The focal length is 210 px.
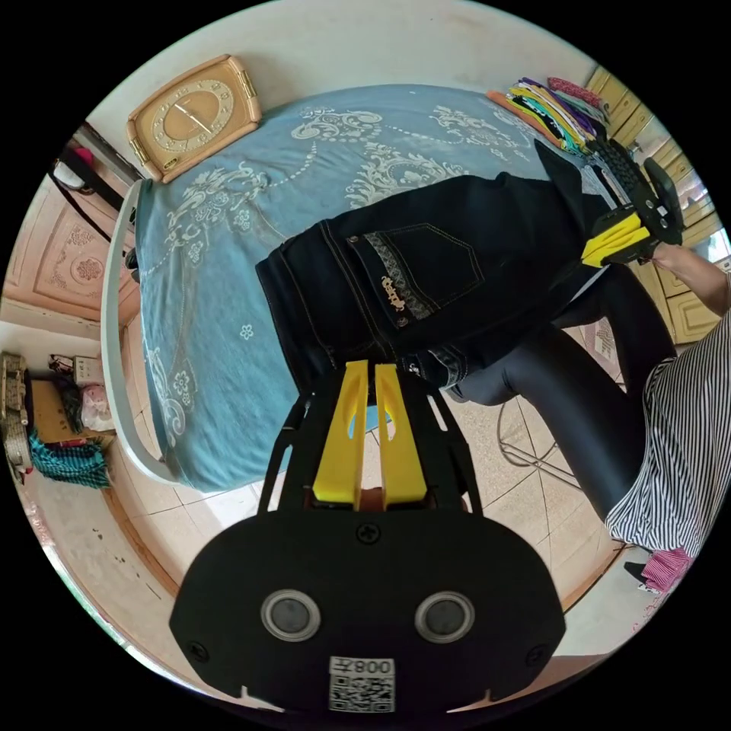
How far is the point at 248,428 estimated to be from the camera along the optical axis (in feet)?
0.979

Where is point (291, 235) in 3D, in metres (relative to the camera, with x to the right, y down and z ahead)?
(-0.136, -0.243, 0.322)

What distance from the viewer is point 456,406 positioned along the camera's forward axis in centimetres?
87.8

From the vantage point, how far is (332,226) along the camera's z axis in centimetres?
28.7

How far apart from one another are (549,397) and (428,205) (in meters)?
0.385

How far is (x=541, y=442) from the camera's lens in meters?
0.891

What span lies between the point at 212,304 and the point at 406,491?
0.413 m

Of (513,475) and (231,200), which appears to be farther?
(513,475)

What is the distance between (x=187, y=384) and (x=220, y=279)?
0.654ft

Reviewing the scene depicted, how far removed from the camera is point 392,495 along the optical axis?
62 millimetres

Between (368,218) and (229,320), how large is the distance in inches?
11.19

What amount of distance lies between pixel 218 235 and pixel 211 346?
9.36 inches

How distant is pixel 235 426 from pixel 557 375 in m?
0.524

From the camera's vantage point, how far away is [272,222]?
0.323 metres

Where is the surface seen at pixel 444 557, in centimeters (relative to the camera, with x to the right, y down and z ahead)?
(2.0, 4.7, 4.0)

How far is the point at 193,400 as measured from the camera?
299 mm

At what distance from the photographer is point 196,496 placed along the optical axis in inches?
32.73

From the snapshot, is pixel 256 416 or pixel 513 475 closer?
pixel 256 416

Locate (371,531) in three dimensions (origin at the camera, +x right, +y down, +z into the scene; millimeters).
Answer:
(1, 44, 50)

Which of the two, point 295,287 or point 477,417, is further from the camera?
point 477,417

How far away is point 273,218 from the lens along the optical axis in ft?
1.064
